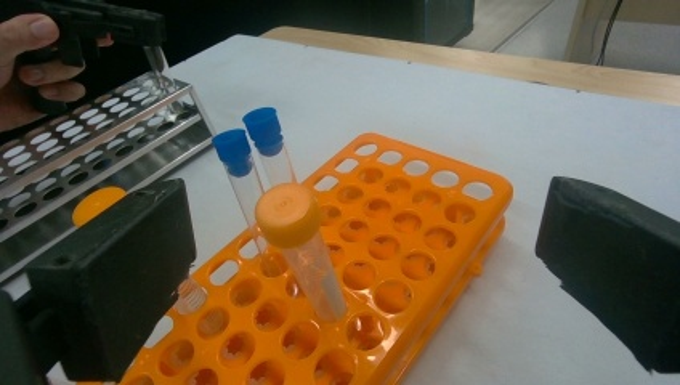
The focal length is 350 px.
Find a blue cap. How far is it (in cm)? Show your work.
Location: (260, 119)
Edge pixels: (255, 109), (278, 153)
Size in pixels = √((278 − 255)² + (153 − 109)²) = 50 px
True size ≈ 2.3 cm
Depth = focal length × true size / size in pixels = 350 × 2.3 / 50 = 16.1 cm
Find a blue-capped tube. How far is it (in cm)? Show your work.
Location: (230, 141)
Edge pixels: (236, 195), (260, 185)
Size in pixels = √((260 − 236)² + (195 − 185)²) = 26 px
True size ≈ 1.3 cm
Depth = focal length × true size / size in pixels = 350 × 1.3 / 26 = 17.5 cm
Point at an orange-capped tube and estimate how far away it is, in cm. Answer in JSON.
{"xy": [286, 209], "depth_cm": 11.3}
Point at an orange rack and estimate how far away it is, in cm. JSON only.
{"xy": [414, 206], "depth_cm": 21.5}
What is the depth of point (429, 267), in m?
0.186
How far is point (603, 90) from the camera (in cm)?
37.2
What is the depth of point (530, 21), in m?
2.129
